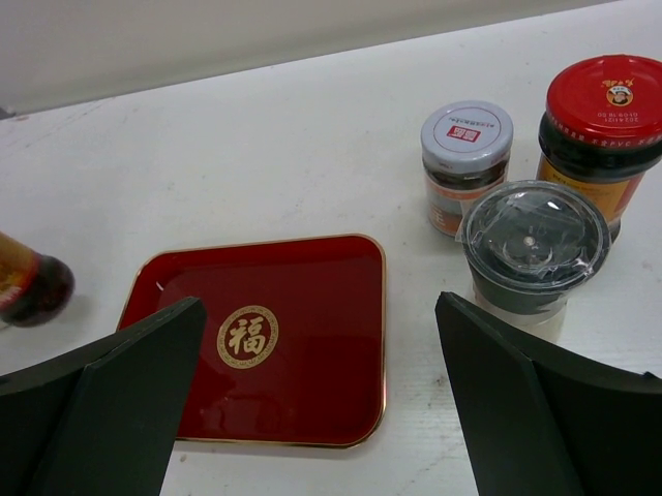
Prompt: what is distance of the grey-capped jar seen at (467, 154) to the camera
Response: 26.6 centimetres.

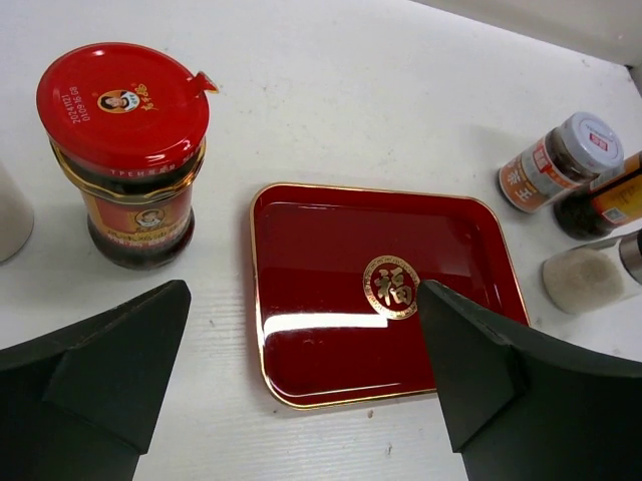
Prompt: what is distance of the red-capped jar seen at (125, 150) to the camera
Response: 15.2 centimetres.

